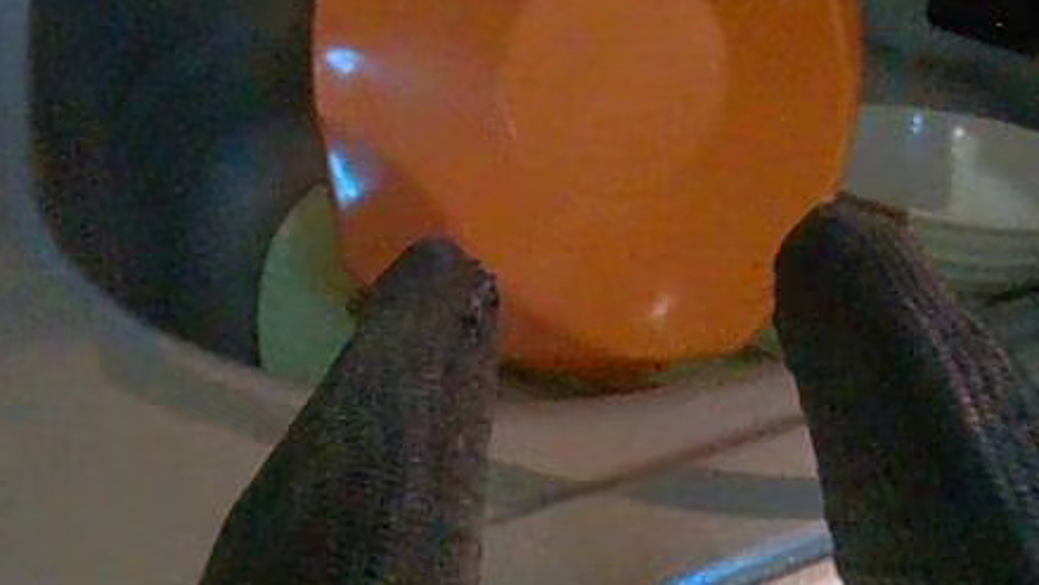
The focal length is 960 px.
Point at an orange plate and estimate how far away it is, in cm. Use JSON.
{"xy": [588, 55], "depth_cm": 29.8}
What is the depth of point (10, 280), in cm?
17.7
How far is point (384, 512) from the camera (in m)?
0.064
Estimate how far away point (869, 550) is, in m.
0.076
